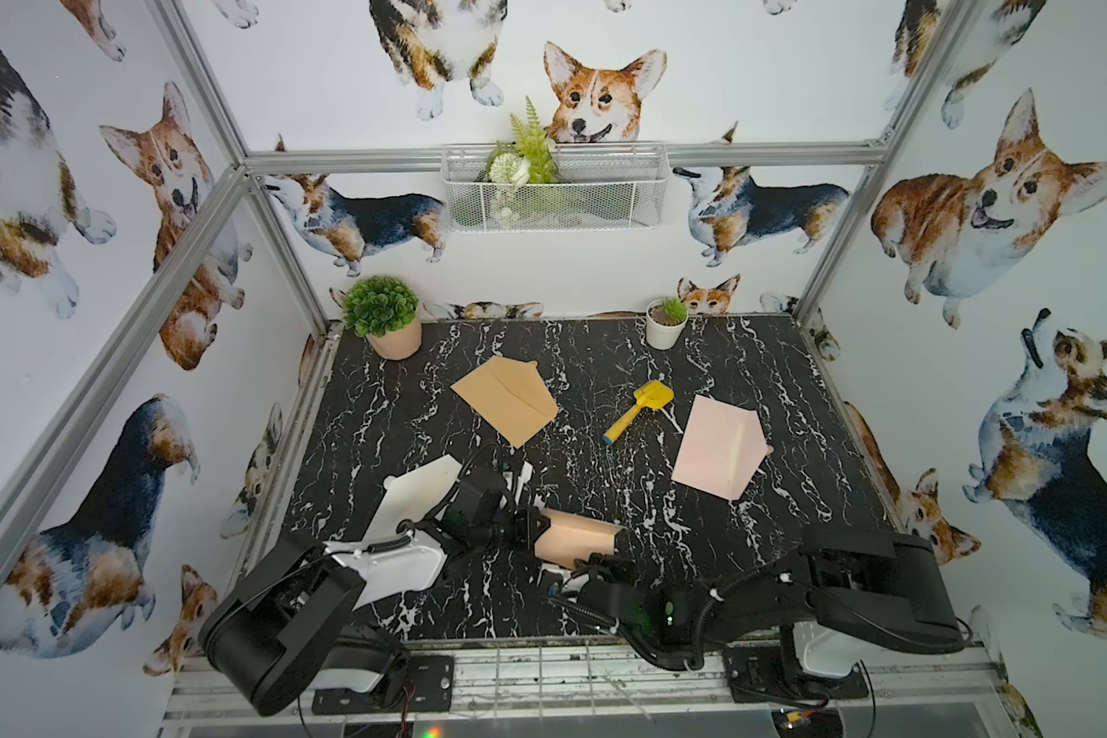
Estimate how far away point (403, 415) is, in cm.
107.3
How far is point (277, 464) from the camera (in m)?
1.052
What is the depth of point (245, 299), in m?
0.942
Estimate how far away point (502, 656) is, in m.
0.788
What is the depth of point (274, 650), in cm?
42.9
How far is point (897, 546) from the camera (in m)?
0.478
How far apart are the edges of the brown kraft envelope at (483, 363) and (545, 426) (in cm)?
21.0
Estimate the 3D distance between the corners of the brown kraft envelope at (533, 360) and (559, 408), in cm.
12.3
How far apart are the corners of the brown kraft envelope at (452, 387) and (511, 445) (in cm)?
18.8
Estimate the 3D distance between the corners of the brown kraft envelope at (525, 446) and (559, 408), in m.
0.107
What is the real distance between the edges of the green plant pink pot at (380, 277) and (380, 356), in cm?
17.8
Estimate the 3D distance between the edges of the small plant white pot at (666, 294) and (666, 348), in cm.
12.7
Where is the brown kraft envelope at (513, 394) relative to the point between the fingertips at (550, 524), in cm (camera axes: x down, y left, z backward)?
-21.2, 7.7, -21.4
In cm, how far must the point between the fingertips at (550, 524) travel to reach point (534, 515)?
10.3
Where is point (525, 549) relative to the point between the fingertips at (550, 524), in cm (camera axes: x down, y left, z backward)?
0.6, 4.0, 10.3
